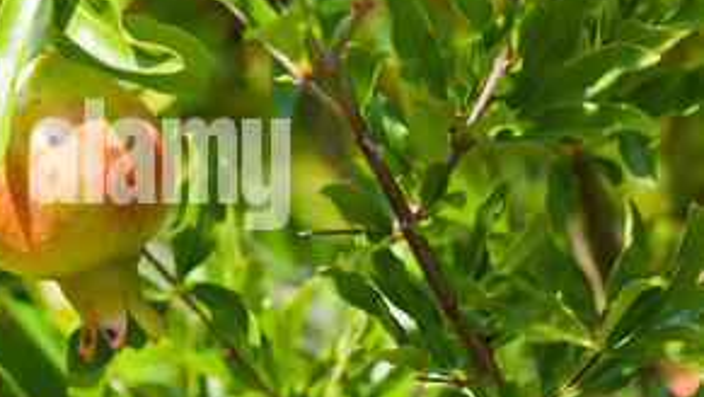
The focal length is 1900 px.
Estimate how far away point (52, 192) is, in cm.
59.1
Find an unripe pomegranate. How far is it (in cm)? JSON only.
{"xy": [71, 194], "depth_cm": 59.1}
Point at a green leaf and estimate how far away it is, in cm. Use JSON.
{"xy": [15, 52], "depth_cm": 56.2}
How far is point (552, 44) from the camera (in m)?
0.602
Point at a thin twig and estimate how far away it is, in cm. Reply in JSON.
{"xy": [506, 49], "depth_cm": 60.1}
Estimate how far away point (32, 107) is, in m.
0.600
